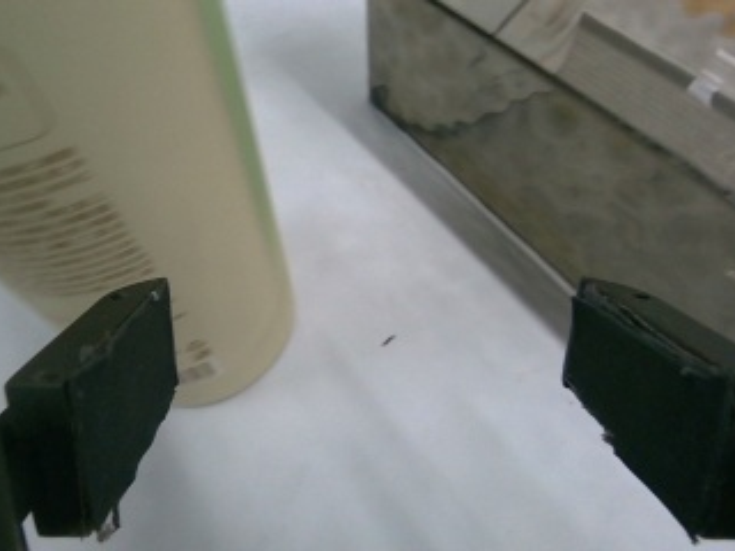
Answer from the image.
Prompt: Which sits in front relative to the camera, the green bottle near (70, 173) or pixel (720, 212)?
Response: the green bottle near (70, 173)

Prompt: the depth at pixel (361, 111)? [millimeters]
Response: 266 millimeters

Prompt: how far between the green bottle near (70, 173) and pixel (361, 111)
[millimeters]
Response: 203 millimeters

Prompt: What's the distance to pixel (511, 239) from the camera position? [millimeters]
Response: 223 millimeters

